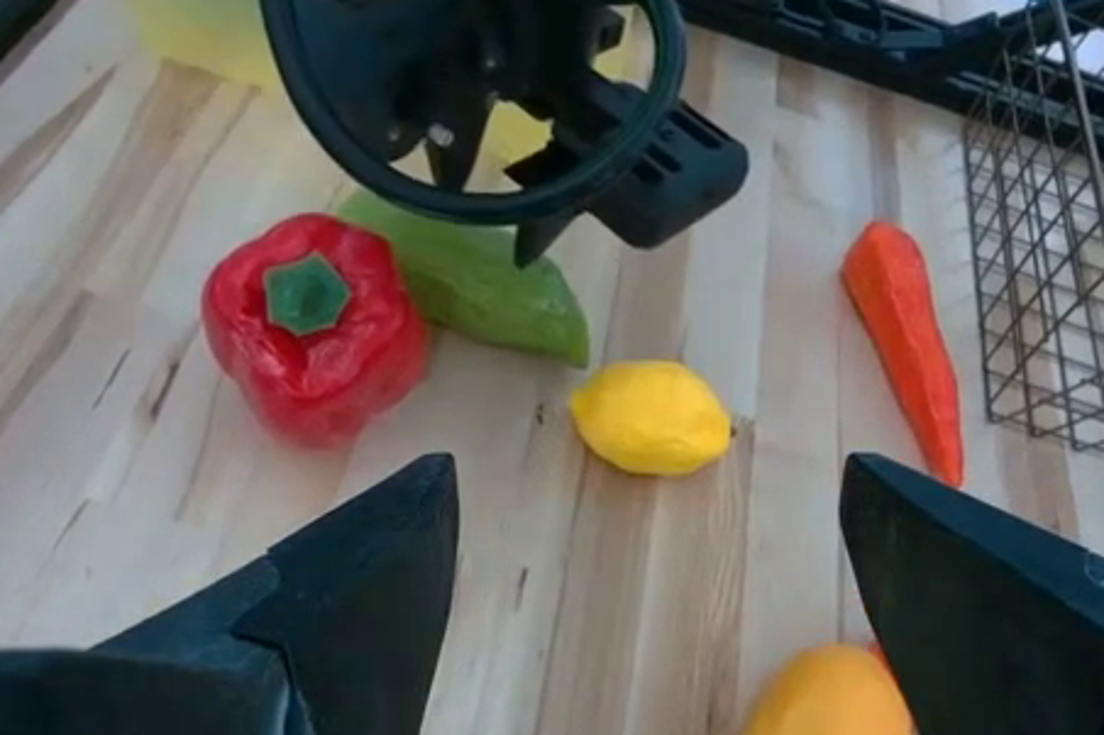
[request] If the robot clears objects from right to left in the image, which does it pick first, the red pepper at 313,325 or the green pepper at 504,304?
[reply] the green pepper
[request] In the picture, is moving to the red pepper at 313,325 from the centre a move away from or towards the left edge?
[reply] towards
